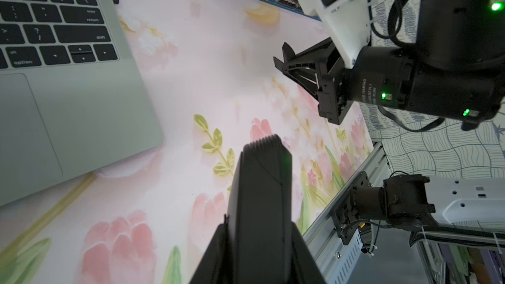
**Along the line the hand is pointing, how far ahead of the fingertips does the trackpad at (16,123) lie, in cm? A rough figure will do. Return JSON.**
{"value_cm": 8}

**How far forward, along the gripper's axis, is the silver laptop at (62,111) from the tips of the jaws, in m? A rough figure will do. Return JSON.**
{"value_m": 0.10}

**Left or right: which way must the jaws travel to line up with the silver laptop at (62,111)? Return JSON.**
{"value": "left"}

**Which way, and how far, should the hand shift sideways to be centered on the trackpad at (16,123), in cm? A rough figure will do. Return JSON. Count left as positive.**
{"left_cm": 19}

